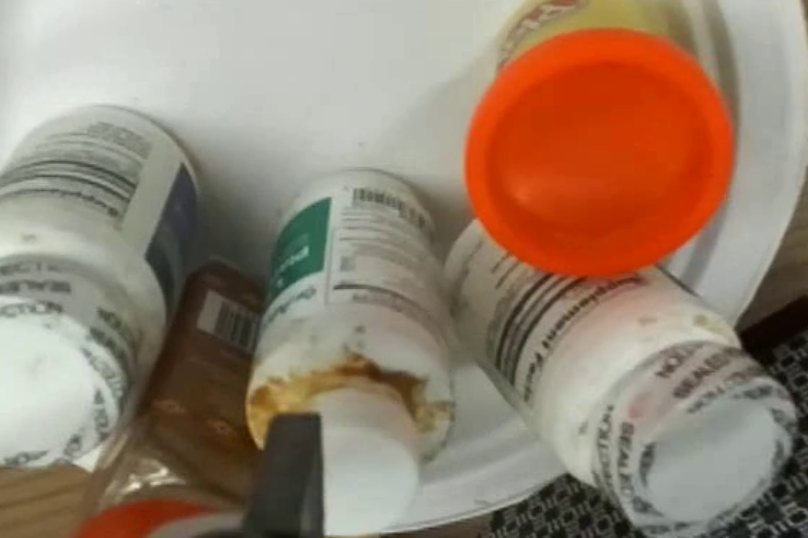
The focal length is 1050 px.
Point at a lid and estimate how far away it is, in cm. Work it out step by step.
Position in the image: (598, 133)
Endpoints: (466, 152), (733, 152)
Size in the image = 733 - 466 = 267 px
Physical size ~ 5.1 cm
Distance = focal length * physical size / size in the image = 1050 * 5.1 / 267 = 20.1 cm
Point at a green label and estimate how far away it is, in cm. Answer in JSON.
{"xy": [298, 259], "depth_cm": 22.8}
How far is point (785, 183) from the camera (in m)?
0.25
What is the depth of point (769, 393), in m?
0.20
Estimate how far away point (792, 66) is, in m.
0.23
